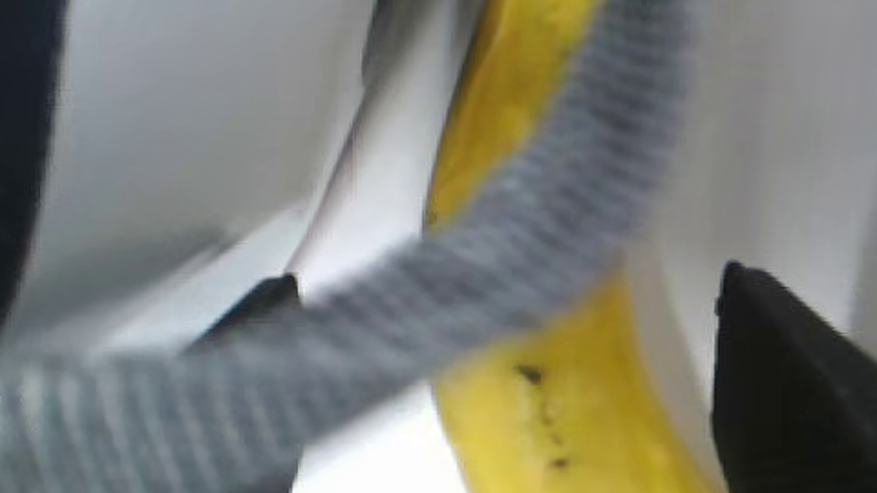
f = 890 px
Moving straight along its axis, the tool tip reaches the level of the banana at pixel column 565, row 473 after 13 millimeters.
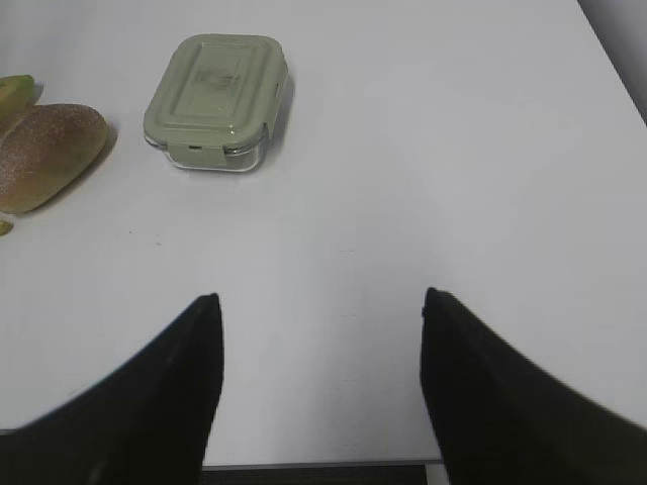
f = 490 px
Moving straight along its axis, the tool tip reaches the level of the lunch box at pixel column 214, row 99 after 325 millimeters.
